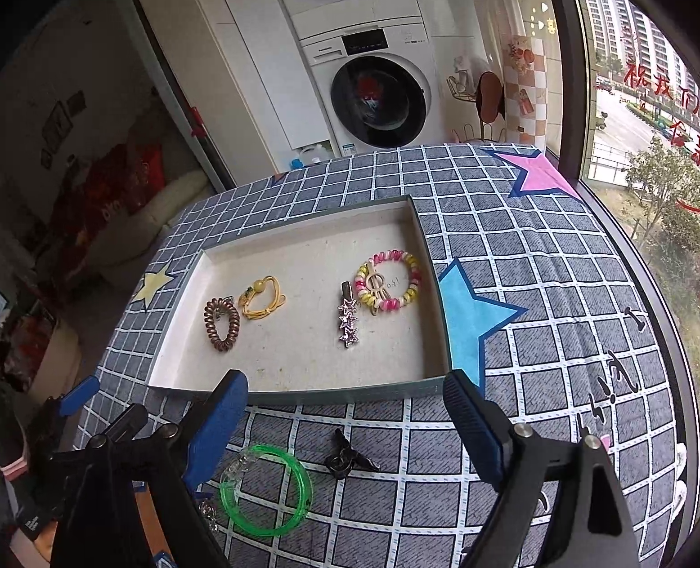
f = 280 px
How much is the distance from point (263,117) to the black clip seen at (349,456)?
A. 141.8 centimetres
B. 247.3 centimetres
A
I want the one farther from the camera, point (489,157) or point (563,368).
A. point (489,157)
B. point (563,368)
A
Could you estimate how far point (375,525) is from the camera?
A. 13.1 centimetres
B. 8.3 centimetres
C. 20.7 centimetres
A
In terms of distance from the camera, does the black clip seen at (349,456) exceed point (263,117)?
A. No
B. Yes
A
